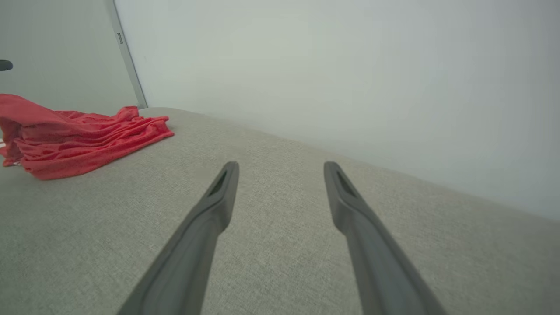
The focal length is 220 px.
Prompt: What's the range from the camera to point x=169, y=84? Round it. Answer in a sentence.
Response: The camera sees point x=169, y=84 at a depth of 79cm.

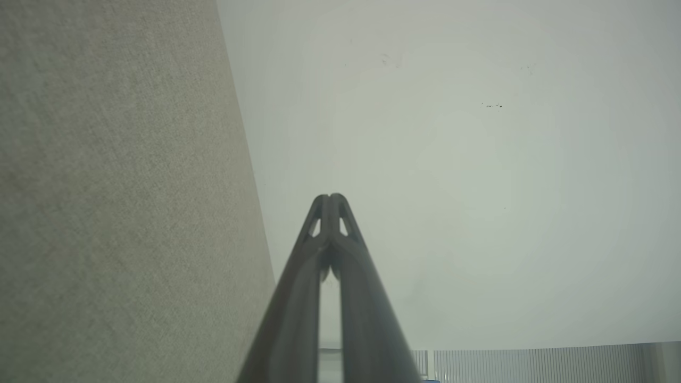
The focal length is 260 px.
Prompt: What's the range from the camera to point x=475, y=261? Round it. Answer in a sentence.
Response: The camera sees point x=475, y=261 at a depth of 85cm.

